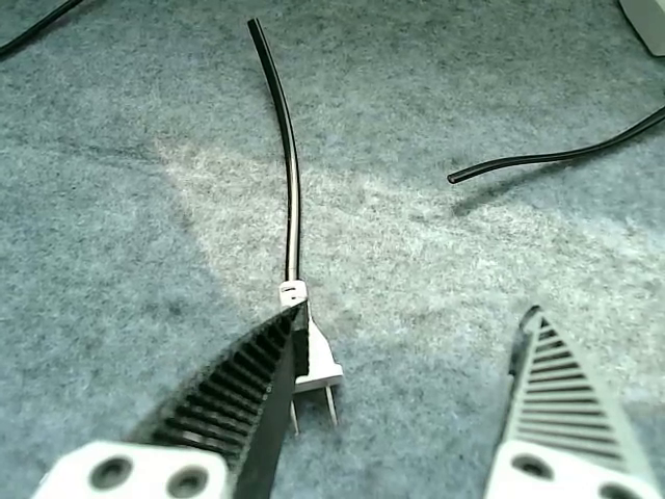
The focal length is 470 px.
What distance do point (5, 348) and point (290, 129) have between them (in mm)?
135

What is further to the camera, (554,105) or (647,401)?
(554,105)

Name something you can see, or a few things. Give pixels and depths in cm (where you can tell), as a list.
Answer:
- white two-prong plug (315, 360)
- grey bench (124, 229): 18.4 cm

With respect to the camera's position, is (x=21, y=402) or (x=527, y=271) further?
(x=527, y=271)

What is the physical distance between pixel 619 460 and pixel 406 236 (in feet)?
0.411

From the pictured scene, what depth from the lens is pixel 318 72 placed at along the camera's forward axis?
22.6 cm

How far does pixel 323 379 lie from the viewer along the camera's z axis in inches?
5.95

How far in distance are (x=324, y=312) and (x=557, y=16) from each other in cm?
20.9

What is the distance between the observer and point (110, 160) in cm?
19.8

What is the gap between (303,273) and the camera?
0.587 feet

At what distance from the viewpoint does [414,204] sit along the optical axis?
195 mm

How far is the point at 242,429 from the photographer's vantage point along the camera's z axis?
83mm

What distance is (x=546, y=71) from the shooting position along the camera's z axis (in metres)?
0.233

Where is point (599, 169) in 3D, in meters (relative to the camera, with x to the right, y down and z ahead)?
(0.117, -0.035, 0.207)

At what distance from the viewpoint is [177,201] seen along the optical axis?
0.625 feet

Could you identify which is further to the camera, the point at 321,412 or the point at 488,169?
the point at 488,169

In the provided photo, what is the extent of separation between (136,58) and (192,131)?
54mm

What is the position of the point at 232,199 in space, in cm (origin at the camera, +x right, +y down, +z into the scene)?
(-4.2, -2.1, 19.2)
